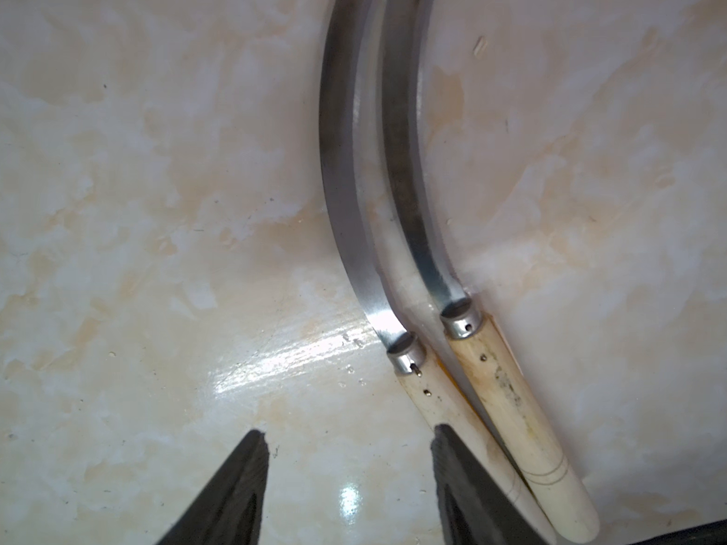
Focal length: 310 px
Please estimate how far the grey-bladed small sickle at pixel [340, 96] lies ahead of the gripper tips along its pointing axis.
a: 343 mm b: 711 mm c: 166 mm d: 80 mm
d
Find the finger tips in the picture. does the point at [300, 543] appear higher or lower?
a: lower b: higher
a
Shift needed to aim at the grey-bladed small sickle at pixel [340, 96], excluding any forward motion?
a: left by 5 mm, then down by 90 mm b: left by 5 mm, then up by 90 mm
b
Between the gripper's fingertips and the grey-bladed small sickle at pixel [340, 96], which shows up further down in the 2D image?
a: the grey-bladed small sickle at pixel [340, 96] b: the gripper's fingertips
b
